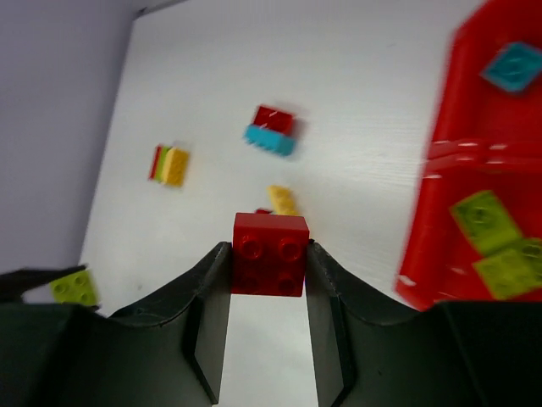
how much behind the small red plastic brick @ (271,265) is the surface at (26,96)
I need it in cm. approx. 56.5 centimeters
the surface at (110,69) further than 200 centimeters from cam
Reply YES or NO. NO
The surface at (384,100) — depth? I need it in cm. approx. 36.2 centimeters
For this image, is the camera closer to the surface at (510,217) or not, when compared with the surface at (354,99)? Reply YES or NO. YES
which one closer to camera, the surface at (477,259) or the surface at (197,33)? the surface at (477,259)
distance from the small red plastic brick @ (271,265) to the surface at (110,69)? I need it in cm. approx. 85.8 centimeters
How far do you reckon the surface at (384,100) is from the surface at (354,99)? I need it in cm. approx. 3.6 centimeters
